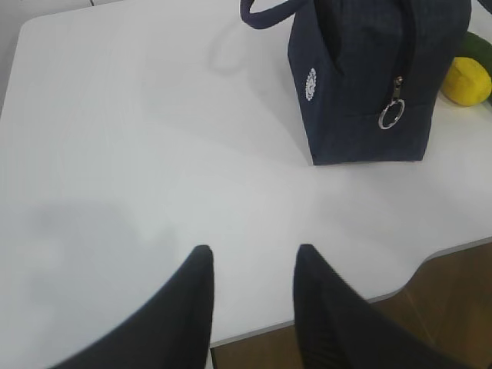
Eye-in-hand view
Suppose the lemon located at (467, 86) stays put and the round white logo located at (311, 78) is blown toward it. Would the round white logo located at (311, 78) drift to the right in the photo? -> yes
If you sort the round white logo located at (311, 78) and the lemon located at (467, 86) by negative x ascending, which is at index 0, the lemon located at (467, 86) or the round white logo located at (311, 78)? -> the lemon
